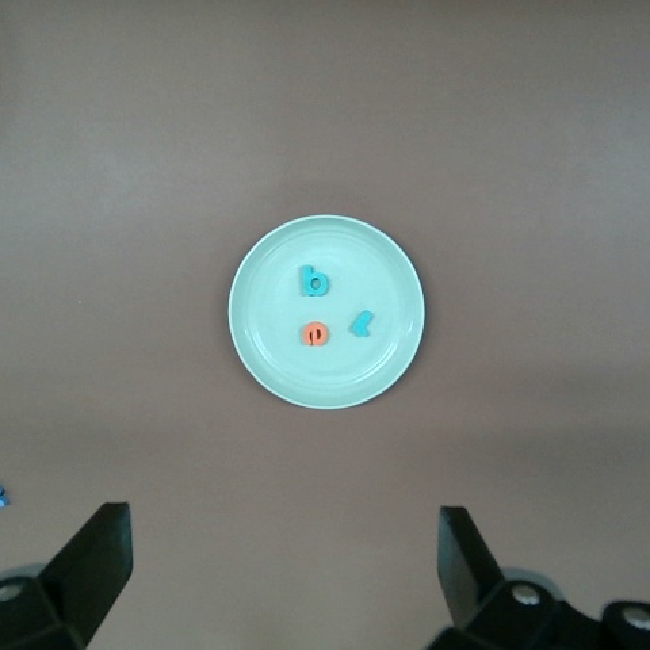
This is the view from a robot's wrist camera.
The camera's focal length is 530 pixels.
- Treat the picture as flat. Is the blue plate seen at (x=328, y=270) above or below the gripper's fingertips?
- above
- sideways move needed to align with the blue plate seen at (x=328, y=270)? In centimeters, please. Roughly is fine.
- 2 cm to the right
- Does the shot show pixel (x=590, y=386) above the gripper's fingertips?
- yes
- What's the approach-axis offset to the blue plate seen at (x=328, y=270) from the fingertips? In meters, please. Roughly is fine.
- ~0.39 m
